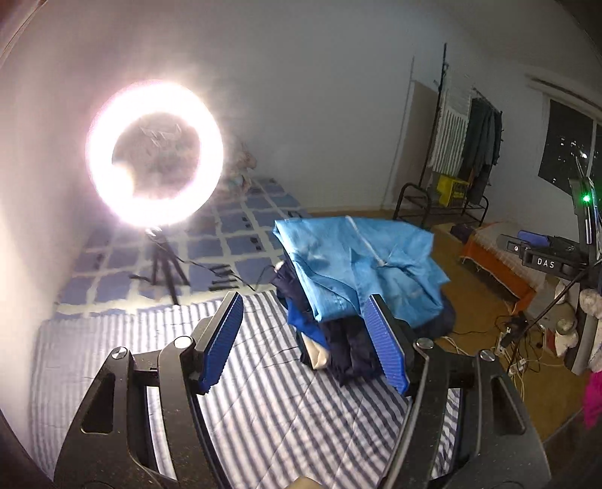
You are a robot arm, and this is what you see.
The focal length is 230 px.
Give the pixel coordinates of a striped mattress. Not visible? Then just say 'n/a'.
<263, 406>
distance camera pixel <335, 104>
around 155.3 cm
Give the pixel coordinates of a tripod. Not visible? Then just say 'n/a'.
<164, 263>
